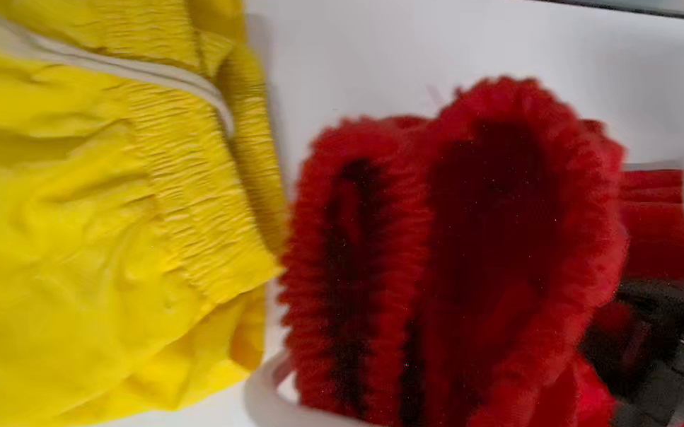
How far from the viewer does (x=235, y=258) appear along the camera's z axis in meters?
0.28

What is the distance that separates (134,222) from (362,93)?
0.528 feet

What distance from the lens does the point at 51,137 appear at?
0.30m

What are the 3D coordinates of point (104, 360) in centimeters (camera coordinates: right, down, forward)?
(-12.7, 7.7, 27.7)

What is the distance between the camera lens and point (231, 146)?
31.2 cm

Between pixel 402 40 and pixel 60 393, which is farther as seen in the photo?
pixel 402 40

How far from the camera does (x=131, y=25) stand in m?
0.30

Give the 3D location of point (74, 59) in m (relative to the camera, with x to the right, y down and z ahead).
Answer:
(-0.142, -0.077, 0.293)

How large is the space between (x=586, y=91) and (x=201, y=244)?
0.904ft

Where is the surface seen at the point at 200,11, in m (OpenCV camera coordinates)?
(-0.085, -0.117, 0.326)

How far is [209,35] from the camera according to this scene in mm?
312

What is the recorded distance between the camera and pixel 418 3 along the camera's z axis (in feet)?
1.14

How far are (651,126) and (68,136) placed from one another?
1.240 feet

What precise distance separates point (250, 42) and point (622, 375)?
307mm

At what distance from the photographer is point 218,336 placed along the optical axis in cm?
27.5

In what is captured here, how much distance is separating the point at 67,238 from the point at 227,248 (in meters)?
0.09

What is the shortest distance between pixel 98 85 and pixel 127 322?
5.03 inches

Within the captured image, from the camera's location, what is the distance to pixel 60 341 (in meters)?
0.28

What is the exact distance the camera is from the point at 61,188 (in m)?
0.29

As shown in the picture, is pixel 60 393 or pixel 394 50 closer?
pixel 60 393
